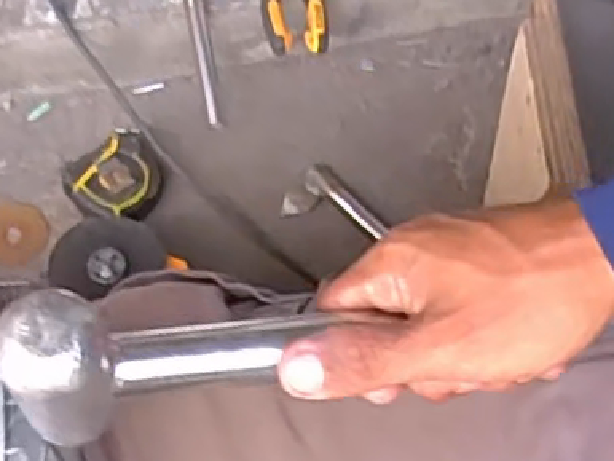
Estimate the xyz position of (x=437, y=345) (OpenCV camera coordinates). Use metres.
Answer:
(0.046, 0.040, 0.350)

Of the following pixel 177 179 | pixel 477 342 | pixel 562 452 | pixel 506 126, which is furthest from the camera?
pixel 177 179

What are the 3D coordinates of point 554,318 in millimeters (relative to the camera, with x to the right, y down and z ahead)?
(87, 30, 348)

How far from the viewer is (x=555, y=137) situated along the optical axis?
0.636 metres

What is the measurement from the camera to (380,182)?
935 millimetres

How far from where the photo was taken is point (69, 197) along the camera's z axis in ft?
2.901

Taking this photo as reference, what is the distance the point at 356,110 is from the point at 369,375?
0.639 metres

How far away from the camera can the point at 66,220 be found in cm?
89.0

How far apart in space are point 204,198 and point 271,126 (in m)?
0.106

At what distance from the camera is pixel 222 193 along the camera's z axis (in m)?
0.902

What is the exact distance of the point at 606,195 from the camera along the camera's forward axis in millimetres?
353

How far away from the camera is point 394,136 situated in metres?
0.959

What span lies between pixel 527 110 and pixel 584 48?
0.056 m

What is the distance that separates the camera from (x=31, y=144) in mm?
908

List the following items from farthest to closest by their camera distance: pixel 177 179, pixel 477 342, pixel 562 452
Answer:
pixel 177 179, pixel 562 452, pixel 477 342

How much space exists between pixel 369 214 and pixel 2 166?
0.346 meters

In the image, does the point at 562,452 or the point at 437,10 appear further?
the point at 437,10

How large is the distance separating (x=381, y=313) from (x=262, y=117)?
58.7cm

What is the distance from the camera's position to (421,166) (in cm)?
95.0

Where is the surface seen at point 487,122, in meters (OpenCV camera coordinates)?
(0.179, -0.109, 0.967)

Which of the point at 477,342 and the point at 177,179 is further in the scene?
the point at 177,179

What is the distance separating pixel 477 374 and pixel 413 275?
0.138 ft
